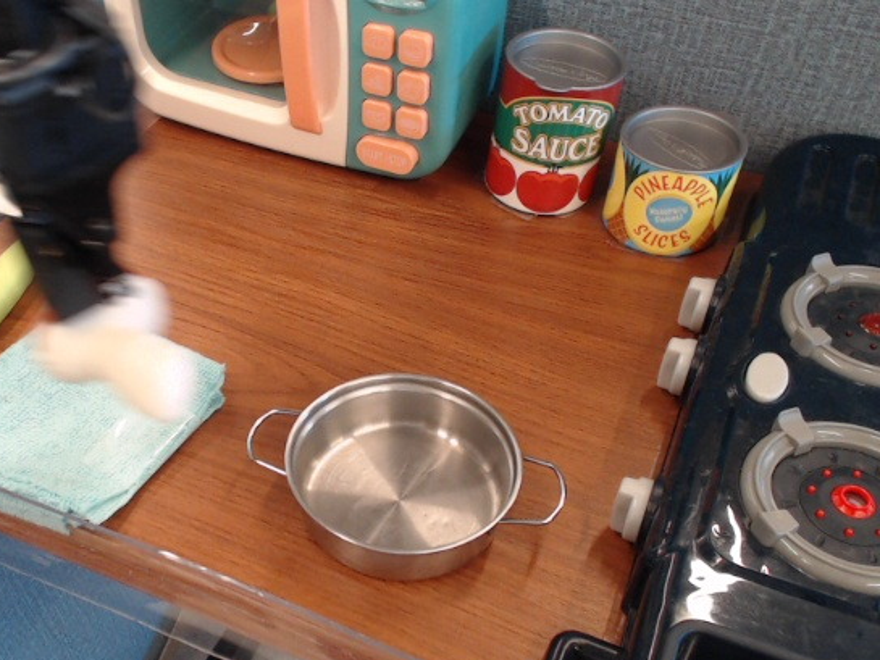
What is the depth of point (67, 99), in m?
0.322
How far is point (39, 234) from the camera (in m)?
0.342
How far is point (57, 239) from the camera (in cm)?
34.6
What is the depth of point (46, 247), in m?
0.345
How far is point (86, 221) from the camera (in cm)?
32.2
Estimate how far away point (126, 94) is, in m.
0.335
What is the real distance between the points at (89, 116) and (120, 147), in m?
0.017
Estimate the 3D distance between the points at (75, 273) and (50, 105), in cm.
7.1
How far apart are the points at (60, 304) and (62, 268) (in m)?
0.020
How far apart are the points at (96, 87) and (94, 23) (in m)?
0.021
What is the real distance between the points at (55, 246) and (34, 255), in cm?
1.8
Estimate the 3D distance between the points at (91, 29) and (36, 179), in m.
0.053
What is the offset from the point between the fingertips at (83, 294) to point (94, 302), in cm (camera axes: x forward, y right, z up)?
-0.8, 0.7, -0.4
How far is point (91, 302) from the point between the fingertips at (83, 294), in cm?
1.1
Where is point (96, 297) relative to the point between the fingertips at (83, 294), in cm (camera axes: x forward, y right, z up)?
-0.9, 0.8, -0.2
